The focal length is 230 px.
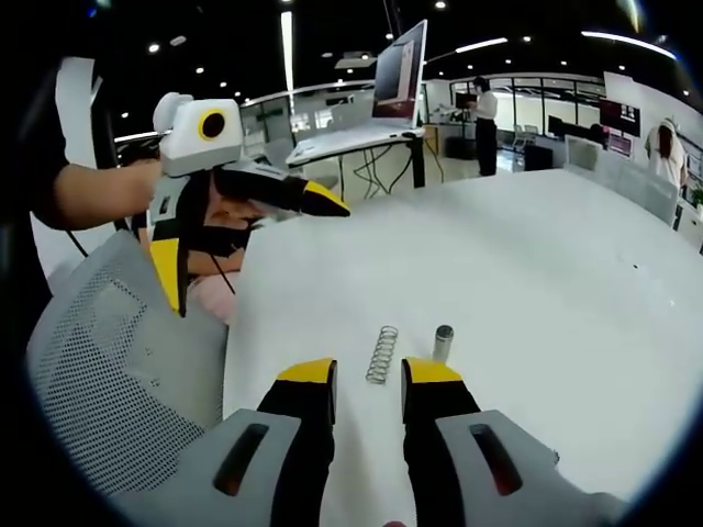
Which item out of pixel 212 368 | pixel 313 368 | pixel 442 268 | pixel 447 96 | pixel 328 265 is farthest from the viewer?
pixel 447 96

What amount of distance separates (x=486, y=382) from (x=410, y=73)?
503 mm

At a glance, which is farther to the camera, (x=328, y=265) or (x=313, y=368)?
(x=328, y=265)

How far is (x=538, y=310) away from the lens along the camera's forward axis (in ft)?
0.62

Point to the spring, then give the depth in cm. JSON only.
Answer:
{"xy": [383, 354], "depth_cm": 18.7}

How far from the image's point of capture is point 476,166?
3668mm

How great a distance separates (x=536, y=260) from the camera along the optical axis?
0.837 feet

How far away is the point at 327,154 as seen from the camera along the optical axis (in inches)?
15.00

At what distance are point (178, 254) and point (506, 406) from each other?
24.2 cm

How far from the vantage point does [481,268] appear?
0.27 meters

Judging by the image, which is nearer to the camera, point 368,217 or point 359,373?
point 359,373

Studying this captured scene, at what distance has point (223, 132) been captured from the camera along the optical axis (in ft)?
0.49

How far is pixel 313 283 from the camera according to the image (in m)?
0.29

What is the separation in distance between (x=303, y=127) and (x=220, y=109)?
5328 mm

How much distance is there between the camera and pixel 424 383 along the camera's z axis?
0.08 meters

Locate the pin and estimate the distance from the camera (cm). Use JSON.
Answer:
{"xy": [442, 344], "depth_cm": 13.3}

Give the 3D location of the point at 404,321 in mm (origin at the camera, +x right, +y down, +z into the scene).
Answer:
(43, 61, 218)

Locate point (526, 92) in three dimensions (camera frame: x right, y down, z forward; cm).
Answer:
(376.1, -376.9, 321.3)

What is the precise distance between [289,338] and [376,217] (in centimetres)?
28.4
